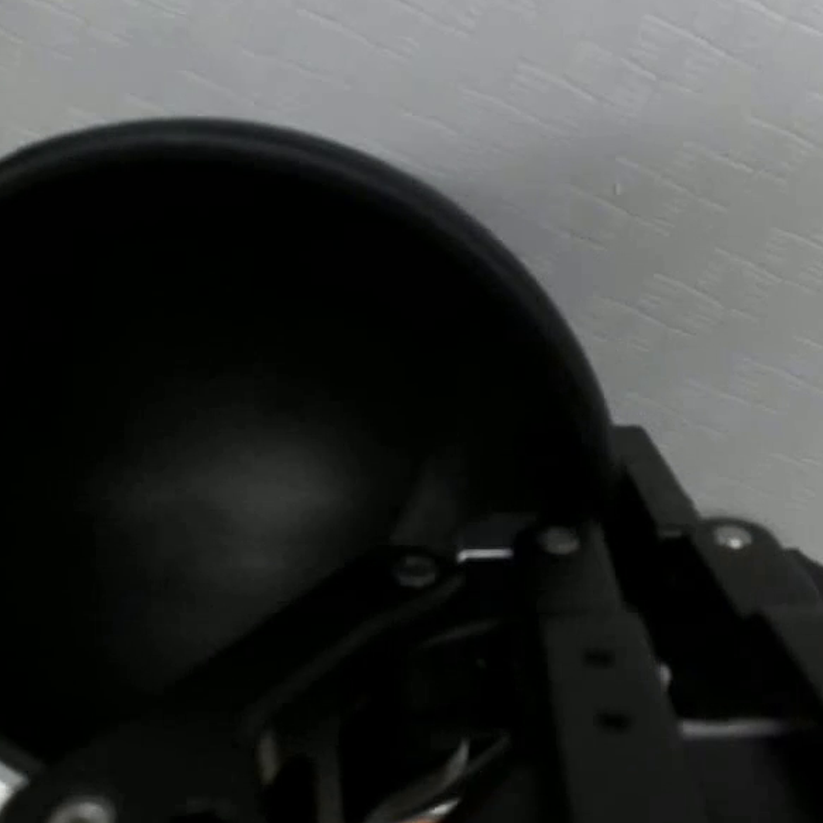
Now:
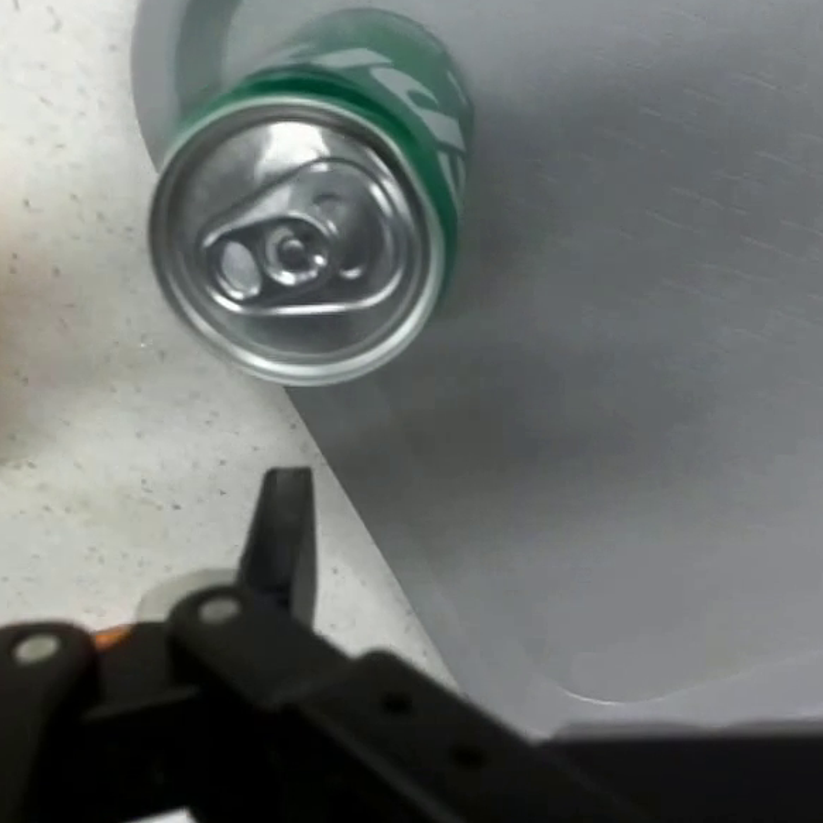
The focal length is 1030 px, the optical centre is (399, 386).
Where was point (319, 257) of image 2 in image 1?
out of view
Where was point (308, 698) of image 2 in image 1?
on the gripper
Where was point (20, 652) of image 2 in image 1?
on the gripper
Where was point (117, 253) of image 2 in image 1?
out of view
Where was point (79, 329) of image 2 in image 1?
out of view
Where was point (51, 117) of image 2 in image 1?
out of view
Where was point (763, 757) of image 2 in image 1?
on the gripper
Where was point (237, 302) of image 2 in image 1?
out of view
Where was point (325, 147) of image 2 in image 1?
out of view
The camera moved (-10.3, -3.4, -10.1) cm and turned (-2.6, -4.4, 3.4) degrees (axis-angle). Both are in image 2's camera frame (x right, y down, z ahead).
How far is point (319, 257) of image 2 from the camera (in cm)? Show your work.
Same point in image 1: out of view, so can't triangulate
Depth ~ 18.4 cm
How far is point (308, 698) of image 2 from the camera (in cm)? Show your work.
Same point in image 1: it moves with the camera, so can't triangulate
Depth ~ 9.3 cm
